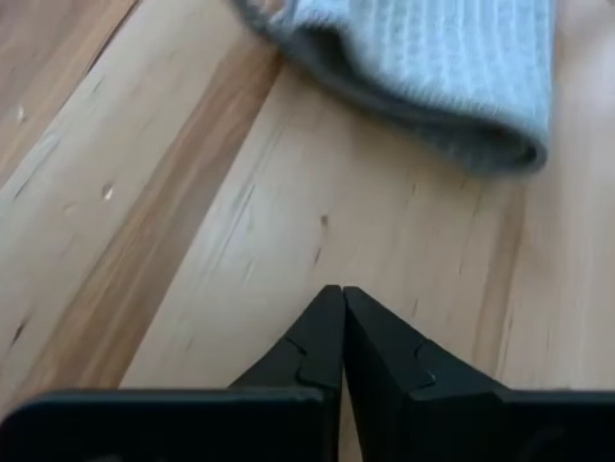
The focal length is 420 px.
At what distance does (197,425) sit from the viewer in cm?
3.5

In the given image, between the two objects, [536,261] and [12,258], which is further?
[536,261]

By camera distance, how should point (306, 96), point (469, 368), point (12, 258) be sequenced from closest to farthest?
point (469, 368), point (12, 258), point (306, 96)

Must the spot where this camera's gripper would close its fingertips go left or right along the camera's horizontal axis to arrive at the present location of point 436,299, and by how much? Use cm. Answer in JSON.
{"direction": "right", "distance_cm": 2.8}

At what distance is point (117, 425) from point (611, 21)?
271 millimetres

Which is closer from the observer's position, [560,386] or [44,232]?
[44,232]

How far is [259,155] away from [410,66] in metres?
0.052

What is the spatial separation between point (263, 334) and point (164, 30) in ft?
0.303

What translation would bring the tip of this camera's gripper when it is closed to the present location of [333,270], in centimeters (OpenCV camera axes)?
(-0.4, -0.9, 0.7)

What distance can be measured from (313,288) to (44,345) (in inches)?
2.53

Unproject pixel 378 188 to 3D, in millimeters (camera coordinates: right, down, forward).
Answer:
(22, -13, 128)

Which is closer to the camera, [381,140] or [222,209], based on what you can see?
[222,209]

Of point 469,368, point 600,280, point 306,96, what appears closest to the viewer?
point 469,368

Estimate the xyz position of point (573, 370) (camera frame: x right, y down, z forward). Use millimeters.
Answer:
(90, 47, 138)

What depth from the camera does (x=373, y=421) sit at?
0.075 meters

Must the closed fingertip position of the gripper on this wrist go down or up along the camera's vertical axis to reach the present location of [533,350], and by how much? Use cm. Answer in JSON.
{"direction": "down", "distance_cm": 1.9}

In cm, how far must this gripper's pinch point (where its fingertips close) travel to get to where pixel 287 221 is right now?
2.9

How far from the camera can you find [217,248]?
0.354 ft

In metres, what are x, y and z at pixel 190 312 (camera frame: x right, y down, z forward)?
(-0.029, 0.020, 0.102)

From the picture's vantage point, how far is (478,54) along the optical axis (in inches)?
5.08

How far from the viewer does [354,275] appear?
0.385 ft

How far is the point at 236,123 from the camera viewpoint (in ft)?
0.399

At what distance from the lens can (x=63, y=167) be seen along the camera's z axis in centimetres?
10.2

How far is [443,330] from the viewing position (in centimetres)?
12.2

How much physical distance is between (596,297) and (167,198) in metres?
0.153

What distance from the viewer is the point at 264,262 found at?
4.35 inches

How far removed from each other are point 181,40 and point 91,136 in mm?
40
